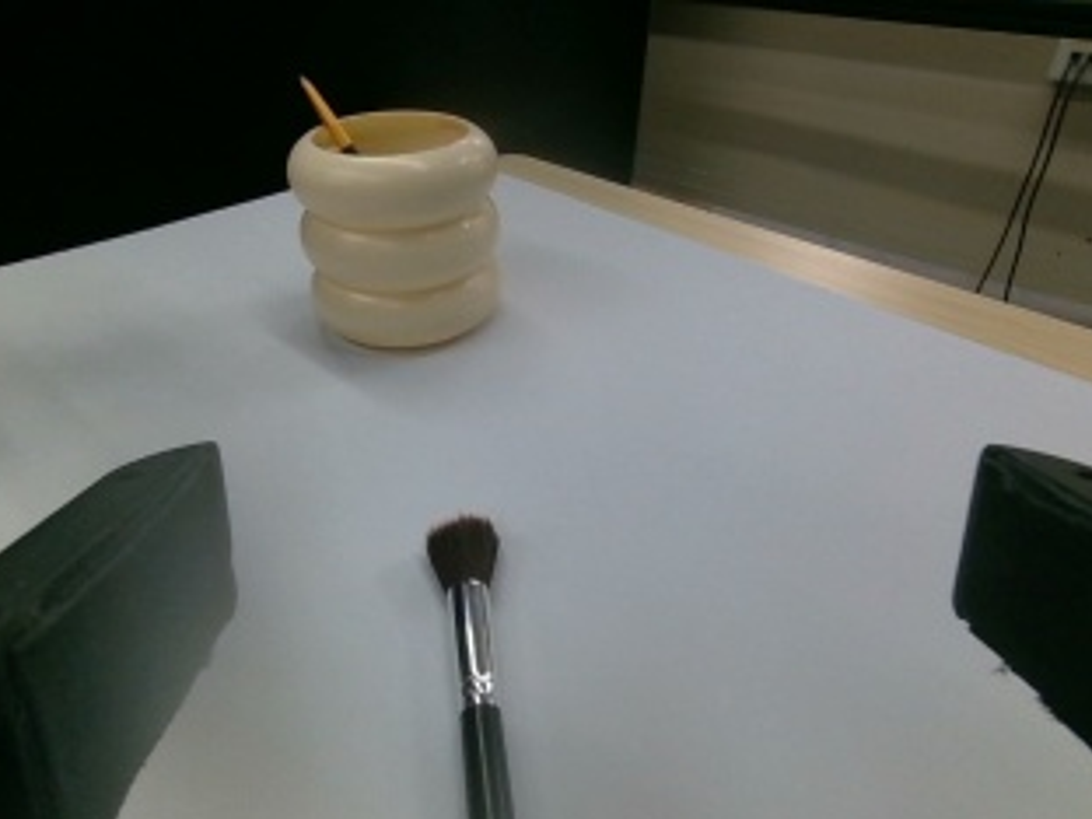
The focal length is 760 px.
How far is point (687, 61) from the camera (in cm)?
156.3
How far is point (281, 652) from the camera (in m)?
0.242
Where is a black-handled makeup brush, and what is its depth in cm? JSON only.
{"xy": [460, 540], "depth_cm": 26.0}
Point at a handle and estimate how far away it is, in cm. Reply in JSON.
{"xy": [484, 768], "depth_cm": 19.8}
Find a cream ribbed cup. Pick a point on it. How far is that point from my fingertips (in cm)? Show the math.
Where the fingertips would meet: pixel (584, 463), depth ≈ 11.2 cm
Cream ribbed cup: pixel (397, 236), depth ≈ 35.4 cm
Ahead = object depth - fingertip depth = 35.4 - 11.2 = 24.2 cm
Right of the fingertips ≈ -6.8 cm
Down from the fingertips ≈ -9.1 cm
Straight-line distance = √(ahead² + right² + down²) = √(24.2² + (-6.8)² + (-9.1)²) = 26.7 cm
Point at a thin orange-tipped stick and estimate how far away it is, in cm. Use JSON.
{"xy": [320, 106], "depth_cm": 37.9}
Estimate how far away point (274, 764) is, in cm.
21.1
